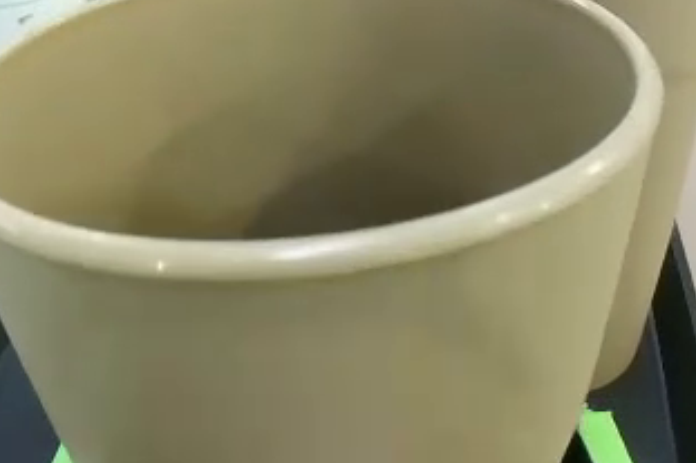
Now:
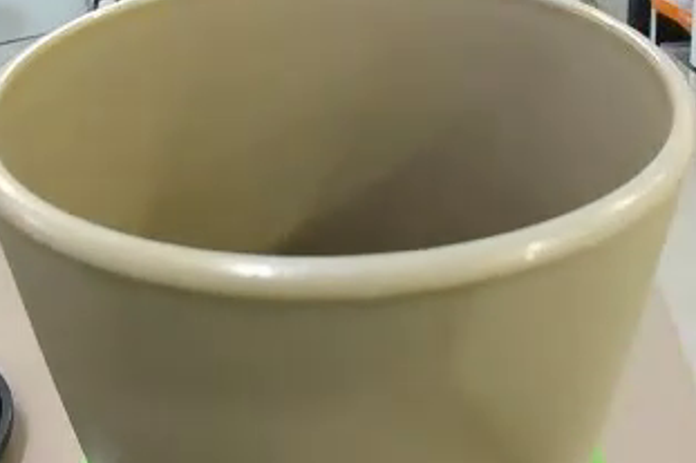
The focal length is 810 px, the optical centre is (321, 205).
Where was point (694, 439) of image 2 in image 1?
out of view
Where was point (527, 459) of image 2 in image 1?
on the gripper
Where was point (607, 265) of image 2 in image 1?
on the gripper
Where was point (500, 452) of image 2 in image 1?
on the gripper
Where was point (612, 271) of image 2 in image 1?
on the gripper
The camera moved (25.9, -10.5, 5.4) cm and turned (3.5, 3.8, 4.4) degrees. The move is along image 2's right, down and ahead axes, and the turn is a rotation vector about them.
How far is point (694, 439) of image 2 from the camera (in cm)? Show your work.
In image 1: out of view, so can't triangulate
Estimated depth ≈ 29.0 cm
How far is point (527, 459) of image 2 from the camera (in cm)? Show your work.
In image 1: it moves with the camera, so can't triangulate
Estimated depth ≈ 7.8 cm
